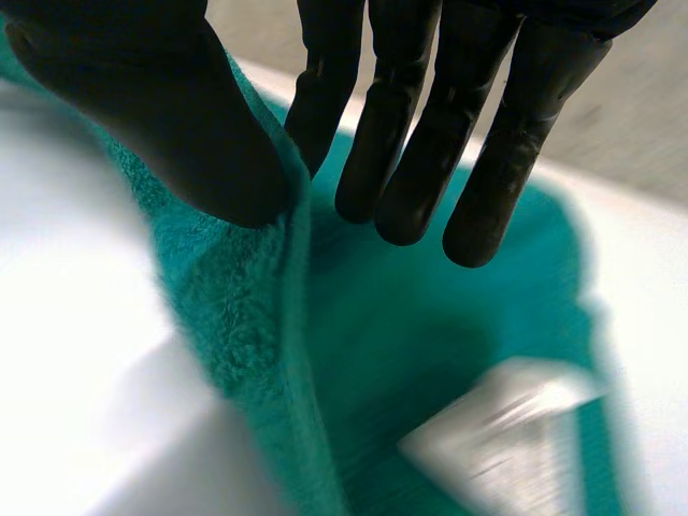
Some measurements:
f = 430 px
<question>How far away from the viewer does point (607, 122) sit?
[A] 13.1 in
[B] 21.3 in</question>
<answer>[B]</answer>
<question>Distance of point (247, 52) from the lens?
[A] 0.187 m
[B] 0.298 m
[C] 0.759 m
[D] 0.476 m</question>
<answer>[C]</answer>
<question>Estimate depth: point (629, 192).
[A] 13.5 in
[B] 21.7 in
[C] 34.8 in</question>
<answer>[B]</answer>
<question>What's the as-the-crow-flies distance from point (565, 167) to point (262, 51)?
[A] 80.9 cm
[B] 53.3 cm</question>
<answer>[B]</answer>
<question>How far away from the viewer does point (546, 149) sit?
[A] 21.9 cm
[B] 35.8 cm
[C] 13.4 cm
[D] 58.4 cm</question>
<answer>[D]</answer>
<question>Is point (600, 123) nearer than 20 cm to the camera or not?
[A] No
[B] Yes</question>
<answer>[A]</answer>
